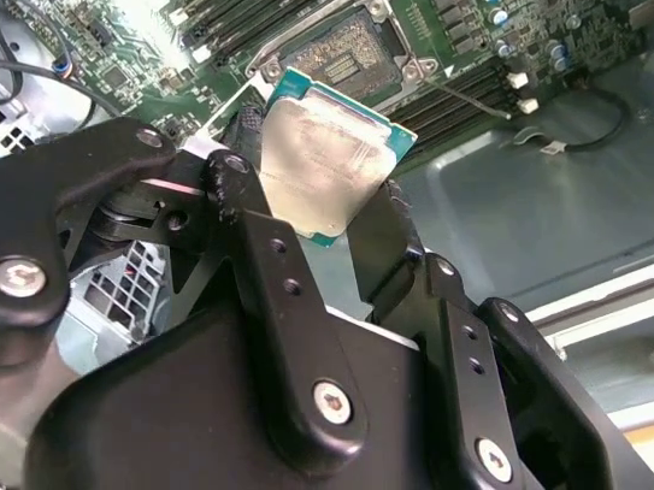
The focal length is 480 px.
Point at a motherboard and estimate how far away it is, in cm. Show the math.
Location: (414, 11)
Edge pixels: (62, 28), (642, 28)
Apparent size = 642 - 62 = 580 px
Physical size ≈ 32.6 cm
Depth = focal length · physical size / apparent size = 480 · 32.6 / 580 = 27.0 cm
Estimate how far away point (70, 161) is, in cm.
8.5
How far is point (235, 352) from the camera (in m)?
0.07
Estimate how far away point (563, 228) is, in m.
0.24
